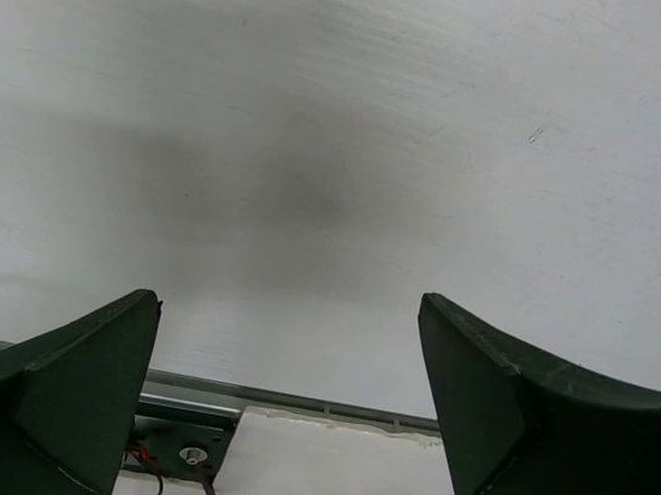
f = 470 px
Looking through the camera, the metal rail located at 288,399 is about 308mm away.
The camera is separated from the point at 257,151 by 195mm.
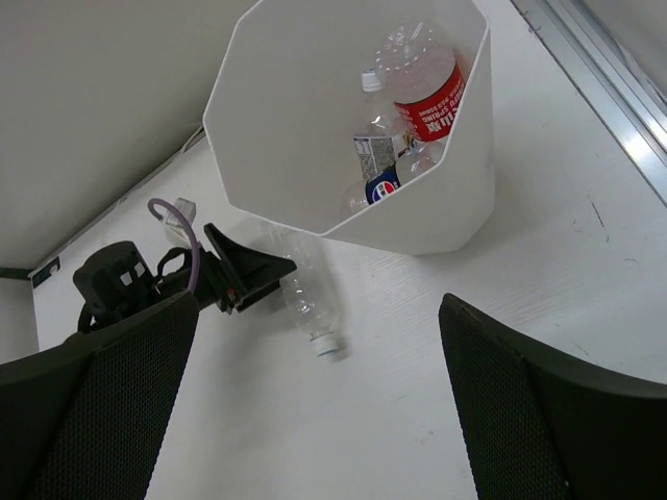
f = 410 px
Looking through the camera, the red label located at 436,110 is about 348mm away.
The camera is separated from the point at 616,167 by 437mm.
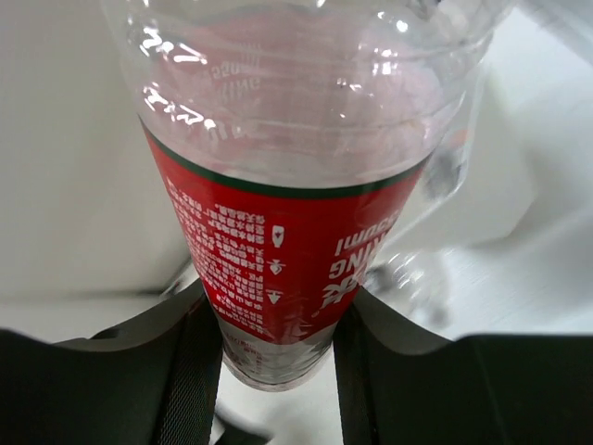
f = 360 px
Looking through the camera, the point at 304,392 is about 693mm away.
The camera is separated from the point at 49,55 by 497mm.
